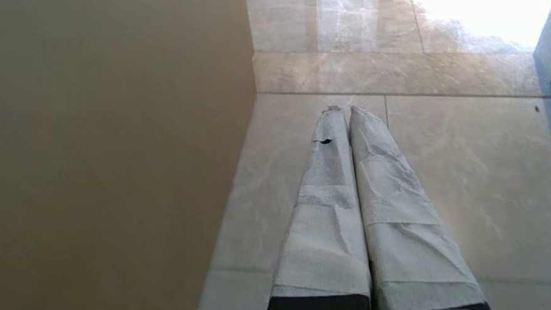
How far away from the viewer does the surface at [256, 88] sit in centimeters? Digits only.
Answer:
127.4
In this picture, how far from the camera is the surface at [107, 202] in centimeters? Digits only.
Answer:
50.3
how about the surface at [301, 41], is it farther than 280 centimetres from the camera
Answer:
no
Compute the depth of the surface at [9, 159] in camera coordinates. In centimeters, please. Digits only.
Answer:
35.8
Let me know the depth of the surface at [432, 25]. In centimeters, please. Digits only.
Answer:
150.8
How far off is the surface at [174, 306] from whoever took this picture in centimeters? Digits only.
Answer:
70.0
